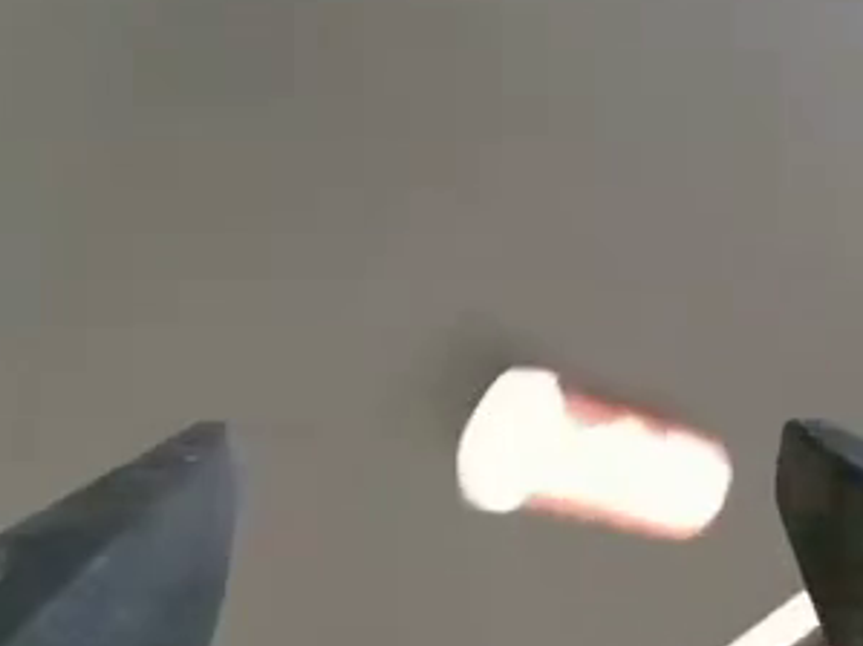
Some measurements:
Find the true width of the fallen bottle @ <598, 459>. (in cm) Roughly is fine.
~3 cm
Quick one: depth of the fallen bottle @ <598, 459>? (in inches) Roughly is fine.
~9 in
